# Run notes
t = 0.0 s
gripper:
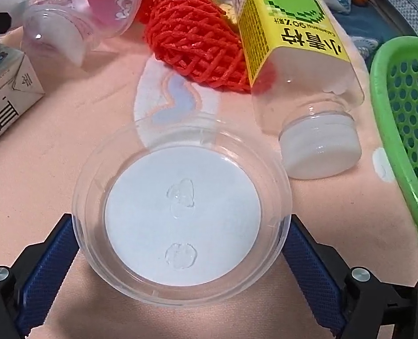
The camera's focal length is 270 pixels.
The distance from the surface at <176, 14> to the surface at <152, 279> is 147 millimetres.
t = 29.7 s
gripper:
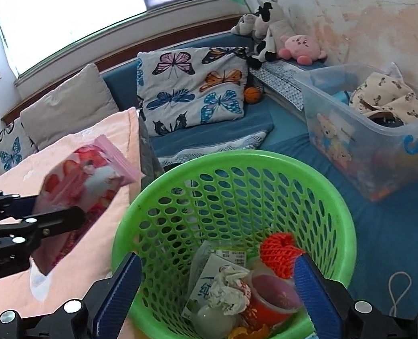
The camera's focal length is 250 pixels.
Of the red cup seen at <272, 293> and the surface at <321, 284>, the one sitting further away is the red cup seen at <272, 293>.
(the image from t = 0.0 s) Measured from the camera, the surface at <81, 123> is 159 millimetres away.
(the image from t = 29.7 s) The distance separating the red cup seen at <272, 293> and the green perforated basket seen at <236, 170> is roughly 185 millimetres.
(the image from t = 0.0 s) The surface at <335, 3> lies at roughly 799 millimetres from the camera.
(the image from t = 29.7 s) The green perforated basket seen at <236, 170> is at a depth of 356 millimetres.
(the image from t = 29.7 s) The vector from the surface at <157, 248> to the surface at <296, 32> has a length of 1242 millimetres.
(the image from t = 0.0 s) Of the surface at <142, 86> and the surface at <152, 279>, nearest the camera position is the surface at <152, 279>.
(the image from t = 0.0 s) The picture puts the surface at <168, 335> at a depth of 100 millimetres.
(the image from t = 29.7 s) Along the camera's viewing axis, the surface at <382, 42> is 579 millimetres out.
